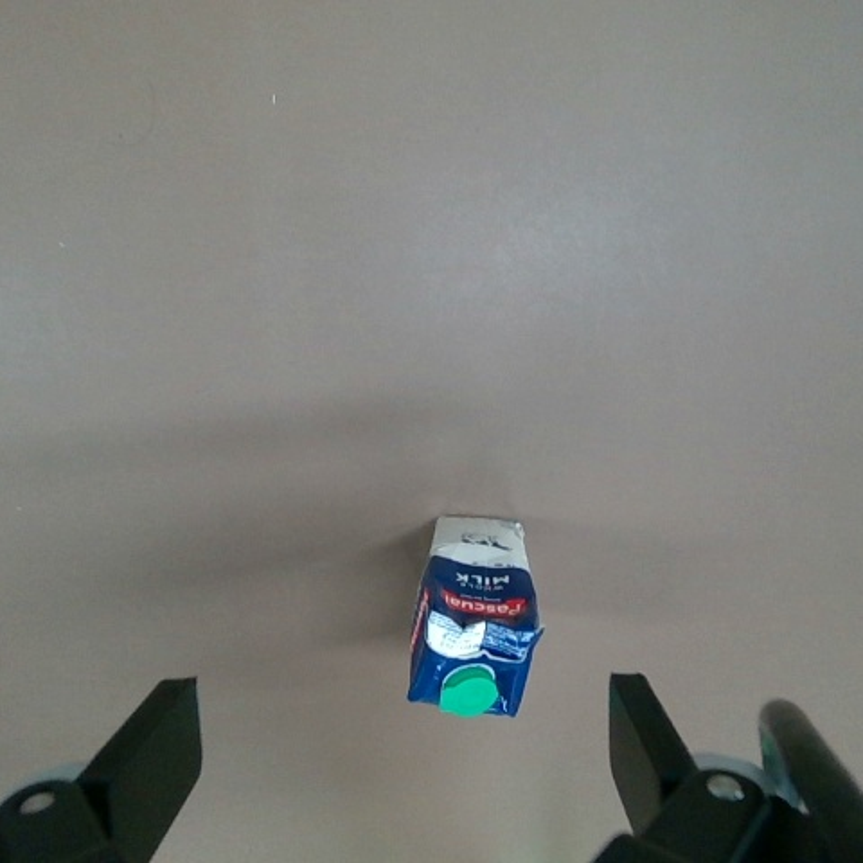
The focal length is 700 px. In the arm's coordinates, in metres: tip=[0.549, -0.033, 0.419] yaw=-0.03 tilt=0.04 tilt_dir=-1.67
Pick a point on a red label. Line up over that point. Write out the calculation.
Red label: pixel (475, 606)
Going straight down, the gripper lands at: (433, 429)
Offset right in the picture ≈ 0.028 m
Offset up in the picture ≈ -0.085 m
Picture right, in the arm's axes = (cos(yaw), sin(yaw)) = (cos(-0.03), sin(-0.03)) = (1.000, -0.030)
Picture up, in the arm's axes = (-sin(yaw), cos(yaw)) = (0.030, 1.000)
Move = offset right * picture right + offset up * picture up = 0.028 * (1.000, -0.030) + (-0.085) * (0.030, 1.000) = (0.025, -0.086) m
New position = tip + move = (0.549, -0.033) + (0.025, -0.086) = (0.574, -0.119) m
Distance to move = sqrt(0.025^2 + (-0.086)^2) = 0.090 m
Already lined up (within 0.02 m)? 0.090 >= 0.02, so no
